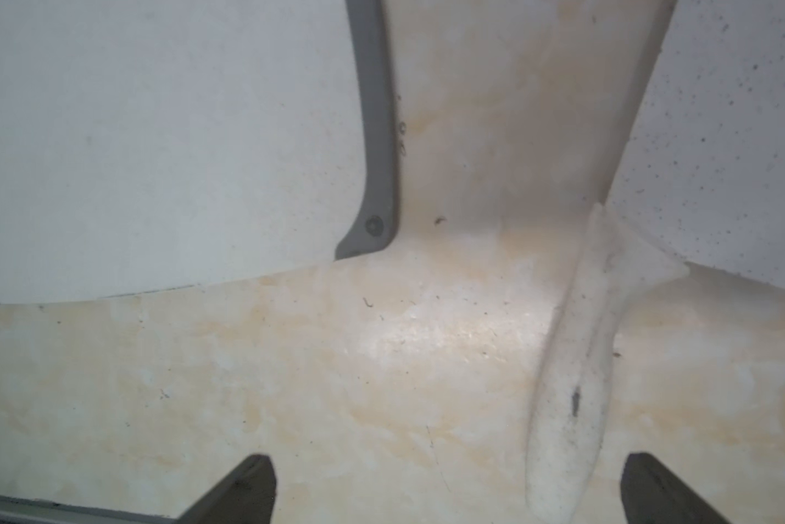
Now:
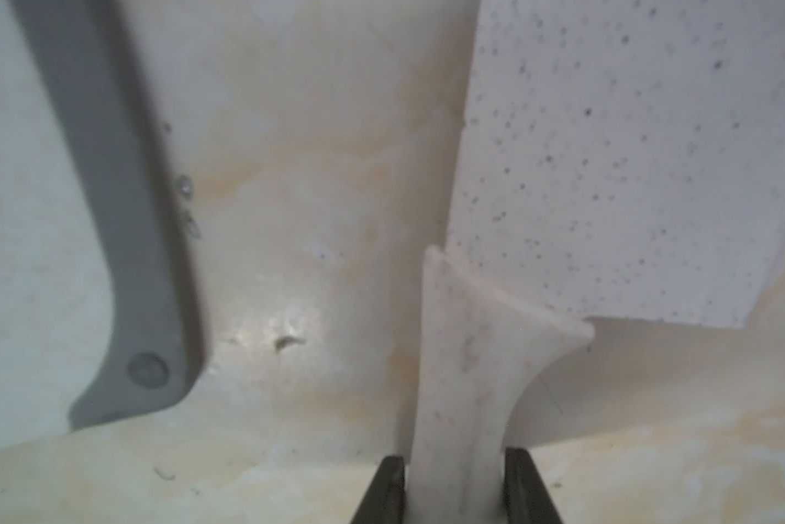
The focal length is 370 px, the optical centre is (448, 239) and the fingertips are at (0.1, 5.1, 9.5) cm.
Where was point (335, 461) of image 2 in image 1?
[460, 308]
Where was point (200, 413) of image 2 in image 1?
[391, 261]
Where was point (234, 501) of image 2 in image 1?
[401, 329]
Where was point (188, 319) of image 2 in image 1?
[395, 199]
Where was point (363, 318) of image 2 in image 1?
[484, 206]
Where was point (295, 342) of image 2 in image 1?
[445, 220]
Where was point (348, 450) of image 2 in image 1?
[468, 300]
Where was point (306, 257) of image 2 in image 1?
[456, 166]
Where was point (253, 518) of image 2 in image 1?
[410, 344]
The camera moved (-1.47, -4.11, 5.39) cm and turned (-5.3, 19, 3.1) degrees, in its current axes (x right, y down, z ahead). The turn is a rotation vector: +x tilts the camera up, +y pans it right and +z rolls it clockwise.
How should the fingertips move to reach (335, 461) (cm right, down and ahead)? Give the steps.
In image 1: (460, 308)
Lens distortion: small
Corrected for the turn = (460, 308) rotated by (5.3, -19, -3.1) degrees = (338, 278)
Shift in y = 278 - 461 = -183 px
Pixels from centre = 278 - 239 = 39 px
Depth = (focal length · move down - pixels from centre · move ahead) / shift = (370 · (-4.11) - 39 · 5.39) / (-183) = (-1520.7 - 210.21) / (-183) = -1730.91 / (-183) = 9.5 cm
Right of the camera ≈ -2.9 cm
Down from the camera ≈ 5.3 cm
From the fingertips = (right, down, depth) - fingertips = (-2.9, 5.3, 9.5) - (0.1, 5.1, 9.5) = (-3.0, 0.2, 0.0) cm
Between the fingers? maybe
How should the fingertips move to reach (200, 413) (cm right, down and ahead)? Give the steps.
In image 1: (391, 261)
Lens distortion: small
Corrected for the turn = (391, 261) rotated by (5.3, -19, -3.1) degrees = (254, 234)
Shift in y = 234 - 413 = -179 px
Pixels from centre = 234 - 239 = -5 px
Depth = (focal length · move down - pixels from centre · move ahead) / shift = (370 · (-4.11) - (-5) · 5.39) / (-179) = (-1520.7 - (-26.95)) / (-179) = -1493.75 / (-179) = 8.3 cm
Right of the camera ≈ -5.6 cm
Down from the camera ≈ 3.6 cm
From the fingertips = (right, down, depth) - fingertips = (-5.6, 3.6, 8.3) - (0.1, 5.1, 9.5) = (-5.7, -1.5, -1.2) cm
Between the fingers? no
